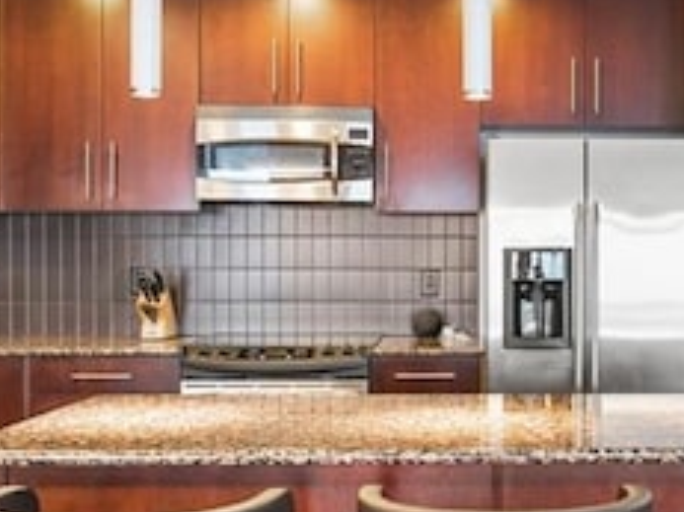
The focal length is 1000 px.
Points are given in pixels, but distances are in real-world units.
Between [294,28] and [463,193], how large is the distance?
103cm

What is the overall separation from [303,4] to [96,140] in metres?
1.07

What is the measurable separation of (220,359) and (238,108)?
109 centimetres

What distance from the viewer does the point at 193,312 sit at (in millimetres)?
4794

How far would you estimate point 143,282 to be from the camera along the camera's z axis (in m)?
4.70

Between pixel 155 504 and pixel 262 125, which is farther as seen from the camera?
pixel 262 125

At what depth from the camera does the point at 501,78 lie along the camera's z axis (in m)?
4.29

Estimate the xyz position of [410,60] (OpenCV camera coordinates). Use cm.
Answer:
(31, -85, 437)

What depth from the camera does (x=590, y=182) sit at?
371 centimetres

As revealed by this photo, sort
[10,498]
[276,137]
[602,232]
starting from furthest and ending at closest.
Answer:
[276,137], [602,232], [10,498]

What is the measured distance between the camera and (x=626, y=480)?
2076 millimetres

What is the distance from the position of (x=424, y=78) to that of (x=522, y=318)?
1.22 metres

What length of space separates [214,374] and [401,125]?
1.31m

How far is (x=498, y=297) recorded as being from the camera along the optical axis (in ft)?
12.4

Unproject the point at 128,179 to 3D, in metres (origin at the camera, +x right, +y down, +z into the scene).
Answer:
(-0.90, -0.33, 4.53)

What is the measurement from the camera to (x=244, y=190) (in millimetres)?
4409

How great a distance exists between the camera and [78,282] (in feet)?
15.9

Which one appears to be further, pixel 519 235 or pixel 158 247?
pixel 158 247

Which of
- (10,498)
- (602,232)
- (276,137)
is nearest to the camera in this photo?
(10,498)

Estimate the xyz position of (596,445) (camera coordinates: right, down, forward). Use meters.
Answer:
(0.51, 0.38, 1.95)

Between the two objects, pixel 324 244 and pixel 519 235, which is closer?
pixel 519 235

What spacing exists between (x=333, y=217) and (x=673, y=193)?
167cm

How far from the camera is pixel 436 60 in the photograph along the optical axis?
435cm
